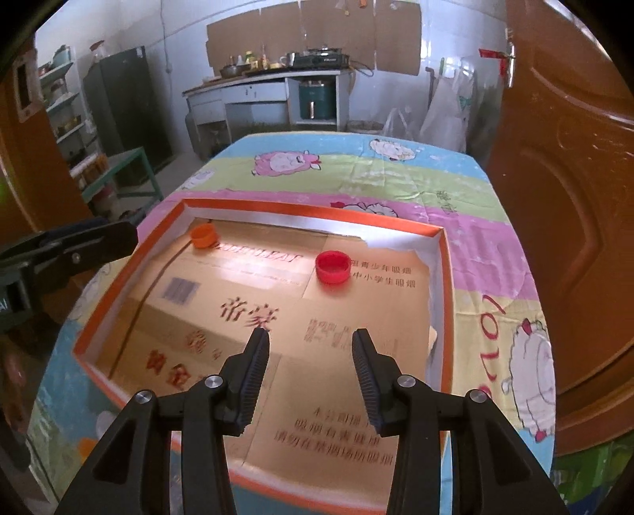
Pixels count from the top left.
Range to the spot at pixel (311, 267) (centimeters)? approximately 21.7 cm
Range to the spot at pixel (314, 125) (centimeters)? approximately 146.1 cm
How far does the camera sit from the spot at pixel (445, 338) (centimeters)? approximately 14.5 cm
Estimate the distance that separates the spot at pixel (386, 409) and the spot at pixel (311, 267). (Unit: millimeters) approximately 159 mm
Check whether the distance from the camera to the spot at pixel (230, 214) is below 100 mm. no
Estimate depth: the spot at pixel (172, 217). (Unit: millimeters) approximately 256 mm
